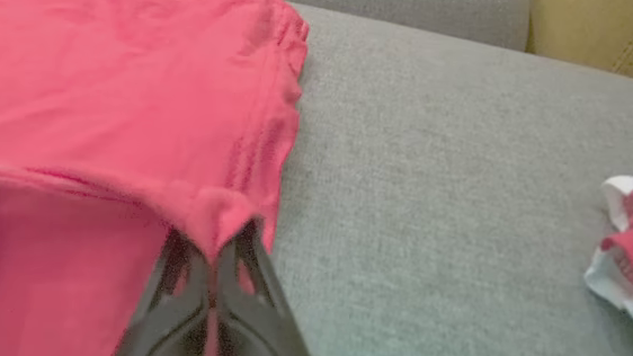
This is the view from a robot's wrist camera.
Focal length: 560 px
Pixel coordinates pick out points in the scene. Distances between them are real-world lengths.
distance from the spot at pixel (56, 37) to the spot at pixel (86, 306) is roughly 4.7 inches
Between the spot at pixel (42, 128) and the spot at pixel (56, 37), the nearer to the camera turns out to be the spot at pixel (42, 128).
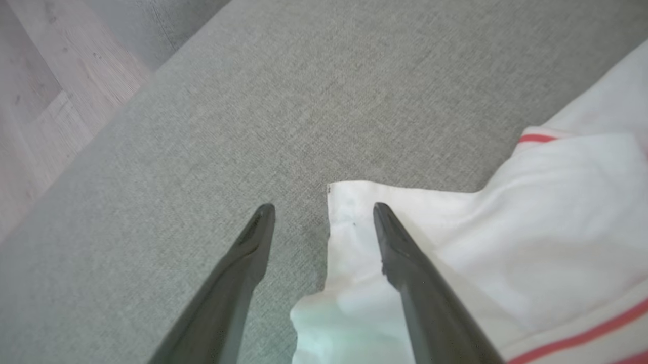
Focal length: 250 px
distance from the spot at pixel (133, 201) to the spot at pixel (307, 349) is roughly 5.1 inches
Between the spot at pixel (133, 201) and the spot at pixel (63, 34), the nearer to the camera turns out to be the spot at pixel (133, 201).
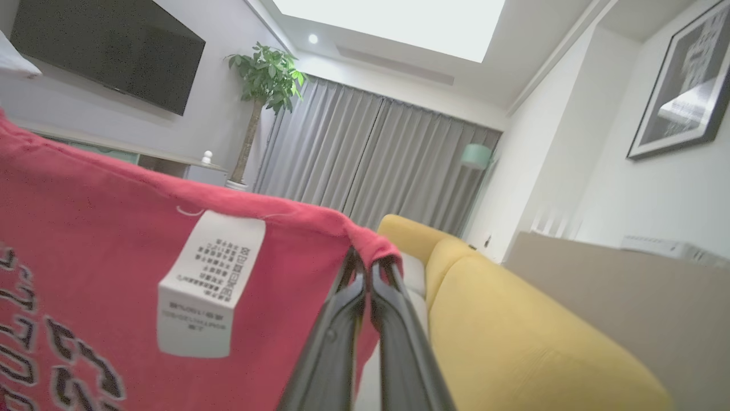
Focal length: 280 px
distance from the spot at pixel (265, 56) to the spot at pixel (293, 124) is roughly 37.1 inches
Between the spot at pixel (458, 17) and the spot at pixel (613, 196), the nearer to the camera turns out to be the spot at pixel (613, 196).
